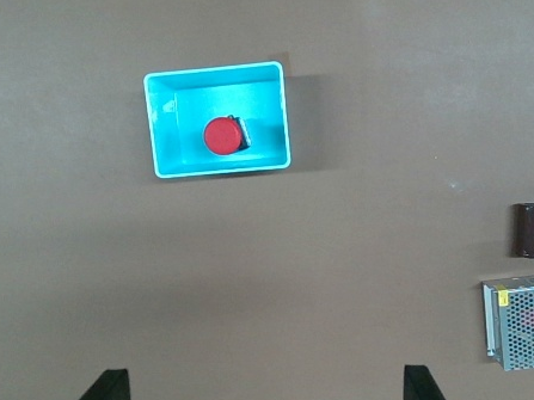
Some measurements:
what's the side-to-side gap from the fingers to the box near (x=171, y=103)
Reply in plain English. -> I need to move sideways to line up with the box near (x=171, y=103), and the move is 13.7 cm to the left.
what's the side-to-side gap from the fingers to the button near (x=222, y=134)
Reply in plain English. -> I need to move sideways to line up with the button near (x=222, y=134), and the move is 6.8 cm to the left.
how much further forward from fingertips to the button near (x=222, y=134)
Reply in plain English. -> Counting only the direction the gripper points, the button near (x=222, y=134) is ahead of the jaw tips by 32.0 cm.
If the hand keeps moving straight where it points, how far until the fingertips are level with the box near (x=171, y=103)? Reply in plain English. -> In the gripper's forward direction, the gap from the tips to the box near (x=171, y=103) measures 38.3 cm.
For the hand to aim right at the box near (x=171, y=103), up or down according to its camera? Reply in plain English. -> Pointing the TCP at the box near (x=171, y=103) means moving it in the image up.
